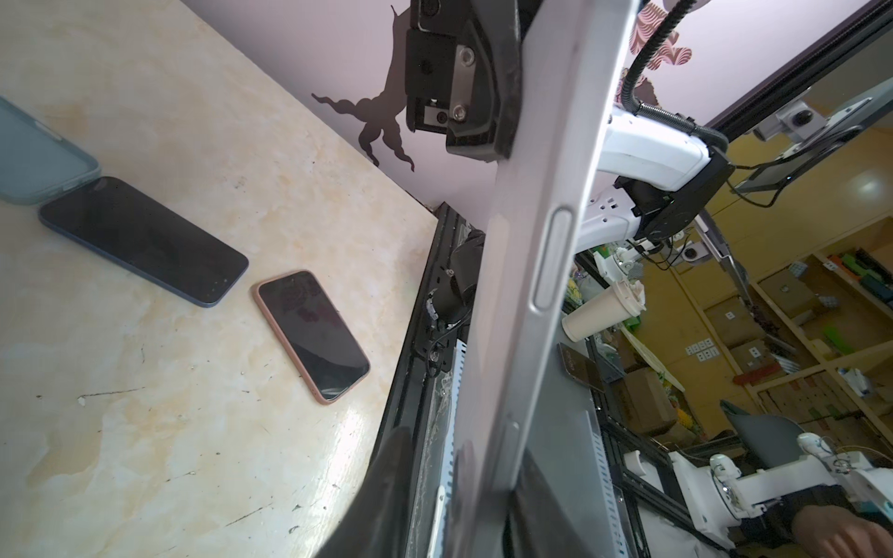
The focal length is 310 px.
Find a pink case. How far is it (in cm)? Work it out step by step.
Location: (324, 401)
Endpoints: (277, 276), (348, 389)
Size in the image = √((348 − 277)² + (389 − 276)²) = 133 px
Physical size ≈ 15.2 cm
Depth = focal length × physical size ÷ size in the image = 310 × 15.2 ÷ 133 = 35.4 cm
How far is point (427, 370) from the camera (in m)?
0.454
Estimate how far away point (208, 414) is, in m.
0.272
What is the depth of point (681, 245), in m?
0.770
